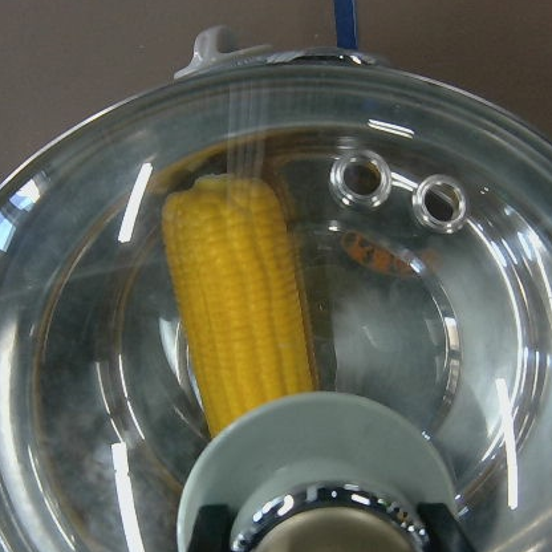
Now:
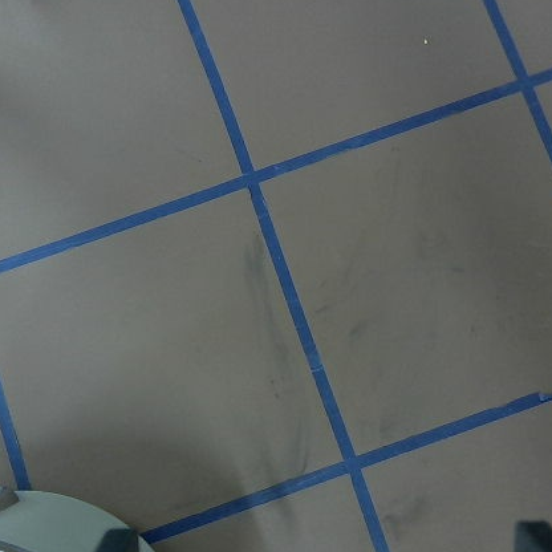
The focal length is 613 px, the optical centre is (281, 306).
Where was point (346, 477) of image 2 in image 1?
out of view
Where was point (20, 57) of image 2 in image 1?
out of view
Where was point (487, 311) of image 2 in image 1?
out of view
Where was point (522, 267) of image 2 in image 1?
out of view
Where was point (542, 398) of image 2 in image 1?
out of view
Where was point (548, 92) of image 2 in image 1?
out of view
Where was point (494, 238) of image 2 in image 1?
out of view
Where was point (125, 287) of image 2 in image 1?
out of view
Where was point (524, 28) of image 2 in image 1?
out of view
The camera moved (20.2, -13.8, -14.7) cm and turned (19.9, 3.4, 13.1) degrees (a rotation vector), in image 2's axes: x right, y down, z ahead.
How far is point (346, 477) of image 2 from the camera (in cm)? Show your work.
In image 1: out of view, so can't triangulate
Estimated depth ≈ 46.5 cm
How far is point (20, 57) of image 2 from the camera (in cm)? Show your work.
In image 1: out of view, so can't triangulate
Estimated depth ≈ 50.6 cm
